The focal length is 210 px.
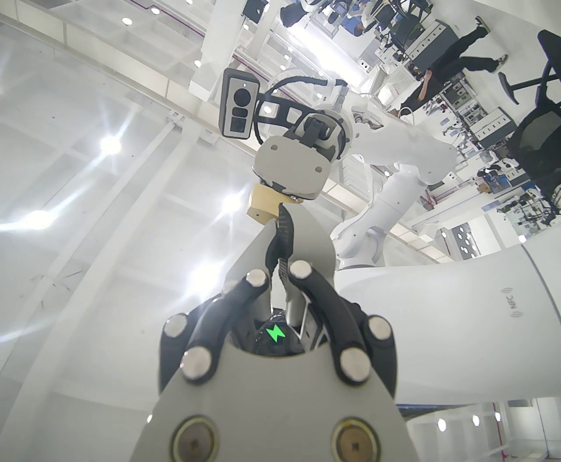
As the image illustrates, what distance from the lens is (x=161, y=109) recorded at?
4.713 m

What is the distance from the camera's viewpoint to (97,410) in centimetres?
263.6

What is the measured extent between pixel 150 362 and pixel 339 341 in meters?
4.575

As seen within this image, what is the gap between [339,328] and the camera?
0.067 meters

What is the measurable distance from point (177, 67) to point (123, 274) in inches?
179.94

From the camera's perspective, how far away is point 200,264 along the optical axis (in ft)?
13.508

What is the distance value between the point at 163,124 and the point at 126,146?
965 mm

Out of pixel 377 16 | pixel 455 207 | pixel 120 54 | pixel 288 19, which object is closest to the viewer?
pixel 288 19

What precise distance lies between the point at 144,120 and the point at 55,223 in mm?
2715

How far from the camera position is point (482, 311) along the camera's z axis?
0.266m

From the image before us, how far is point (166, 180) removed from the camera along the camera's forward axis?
4.242 meters

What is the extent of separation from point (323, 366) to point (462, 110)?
5265 millimetres

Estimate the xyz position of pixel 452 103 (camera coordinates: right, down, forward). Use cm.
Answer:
(319.1, -220.4, 368.8)

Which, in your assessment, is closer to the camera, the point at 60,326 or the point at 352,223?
the point at 352,223

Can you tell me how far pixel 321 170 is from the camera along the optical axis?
0.535 ft

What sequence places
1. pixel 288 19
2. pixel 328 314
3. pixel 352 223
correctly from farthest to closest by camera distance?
pixel 288 19 > pixel 352 223 > pixel 328 314

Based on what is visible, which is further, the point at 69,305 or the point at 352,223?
the point at 69,305

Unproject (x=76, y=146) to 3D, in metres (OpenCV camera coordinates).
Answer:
(-3.854, -1.443, 3.698)

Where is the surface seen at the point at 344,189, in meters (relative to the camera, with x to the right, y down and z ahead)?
(1.534, -0.792, 4.983)

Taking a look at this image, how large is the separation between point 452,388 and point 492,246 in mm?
6495

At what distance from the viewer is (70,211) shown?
3.418m

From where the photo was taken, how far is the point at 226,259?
14.109 ft

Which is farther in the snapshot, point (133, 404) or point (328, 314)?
point (133, 404)
